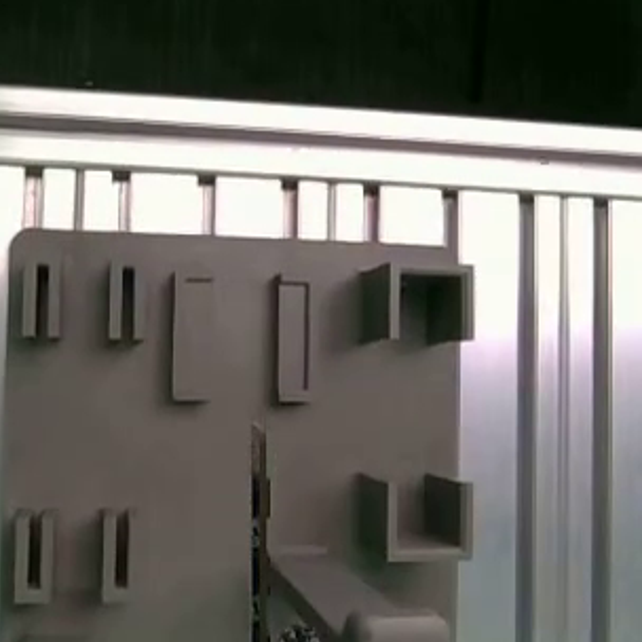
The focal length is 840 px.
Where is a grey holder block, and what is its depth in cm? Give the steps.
Position in the image: (406, 526)
Opposite edges: (357, 519), (471, 519)
Size in pixels = 471 - 357 = 114 px
Actual size ~ 5.0 cm
Distance from the camera = focal length * actual size / size in pixels = 840 * 5.0 / 114 = 36.8 cm
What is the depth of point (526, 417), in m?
0.40
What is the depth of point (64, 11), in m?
1.16
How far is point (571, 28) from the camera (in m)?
1.27
